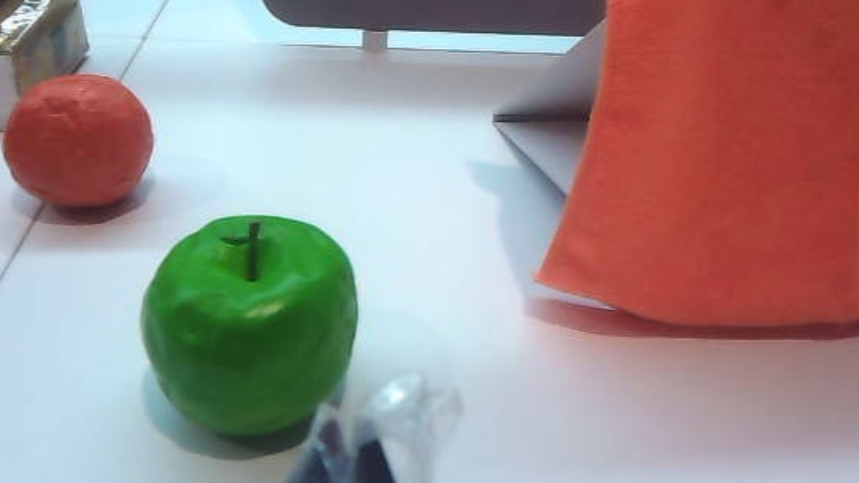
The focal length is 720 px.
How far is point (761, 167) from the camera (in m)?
0.314
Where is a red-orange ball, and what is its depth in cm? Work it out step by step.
Location: (80, 131)
Edge pixels: (78, 75), (78, 205)
Size in pixels = 205 - 75 = 130 px
Real size ≈ 6.8 cm
Distance from the camera = focal length * real size / size in pixels = 720 * 6.8 / 130 = 37.7 cm
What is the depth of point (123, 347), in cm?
31.5
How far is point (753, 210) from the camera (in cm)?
32.0
